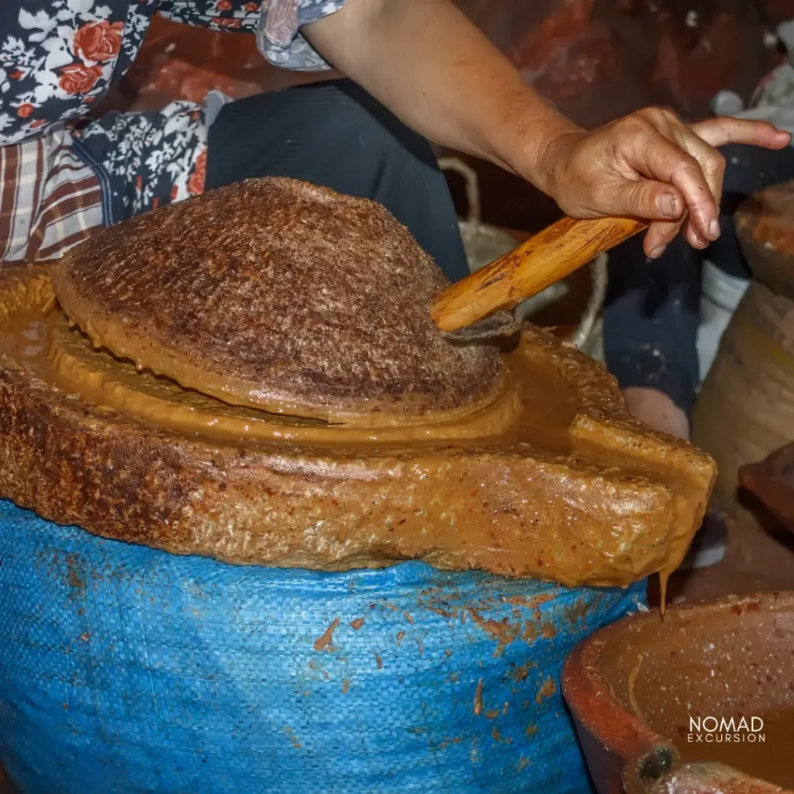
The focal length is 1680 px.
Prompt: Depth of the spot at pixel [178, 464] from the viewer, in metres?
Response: Close to 0.966 m.

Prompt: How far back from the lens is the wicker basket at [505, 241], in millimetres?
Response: 1746 mm from the camera.

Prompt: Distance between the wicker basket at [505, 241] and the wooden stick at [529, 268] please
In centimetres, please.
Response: Somewhere around 73.4 cm.

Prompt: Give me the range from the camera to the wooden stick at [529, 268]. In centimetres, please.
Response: That's 101.8 cm.

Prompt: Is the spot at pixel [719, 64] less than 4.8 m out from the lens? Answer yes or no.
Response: yes

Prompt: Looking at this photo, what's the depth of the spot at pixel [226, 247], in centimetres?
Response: The spot at pixel [226, 247] sits about 102.6 cm away.

